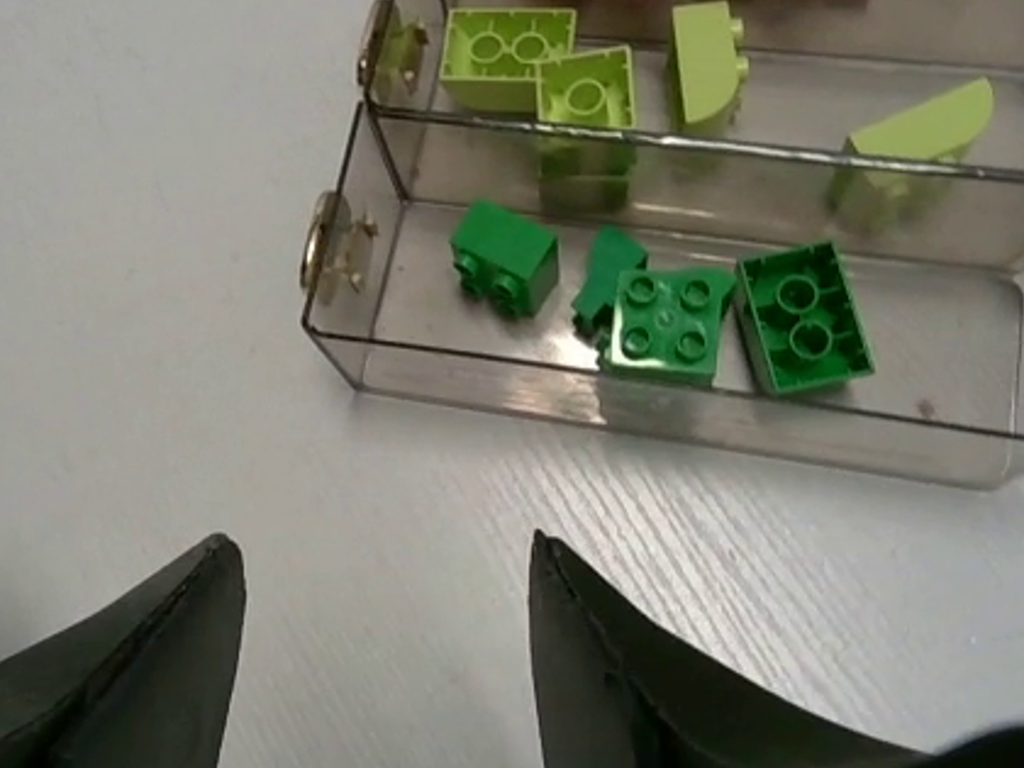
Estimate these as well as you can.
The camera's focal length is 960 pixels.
Does the dark green lego seen at (800, 323) measure narrower than 2 inches? True or false? true
Which way does the dark green lego seen at (800, 323) need to move, left or right, to be horizontally centred in the photo? left
